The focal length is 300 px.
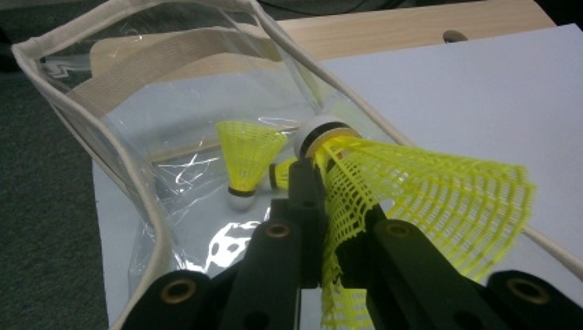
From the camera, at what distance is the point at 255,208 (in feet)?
0.996

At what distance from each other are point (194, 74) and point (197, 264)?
0.221 meters

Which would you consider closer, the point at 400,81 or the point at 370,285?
the point at 370,285

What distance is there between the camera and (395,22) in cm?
49.5

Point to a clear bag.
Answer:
(136,200)

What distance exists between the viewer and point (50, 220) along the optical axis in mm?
895

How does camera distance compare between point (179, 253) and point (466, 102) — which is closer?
point (179, 253)

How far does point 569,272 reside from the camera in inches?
13.33

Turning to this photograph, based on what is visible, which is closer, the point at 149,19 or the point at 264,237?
the point at 264,237

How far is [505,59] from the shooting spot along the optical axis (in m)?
0.473

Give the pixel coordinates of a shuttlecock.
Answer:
(413, 200)

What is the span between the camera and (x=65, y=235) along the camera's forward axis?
0.885 m

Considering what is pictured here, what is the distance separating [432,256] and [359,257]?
20 millimetres

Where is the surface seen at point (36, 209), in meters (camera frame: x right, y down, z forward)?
(-0.780, 0.135, 0.902)

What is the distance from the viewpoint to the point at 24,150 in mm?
966

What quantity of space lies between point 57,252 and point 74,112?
97.0cm

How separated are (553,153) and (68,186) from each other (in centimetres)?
120.2

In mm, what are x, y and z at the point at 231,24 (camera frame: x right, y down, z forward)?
(-42, -98, 206)

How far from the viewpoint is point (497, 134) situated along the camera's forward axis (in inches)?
16.00
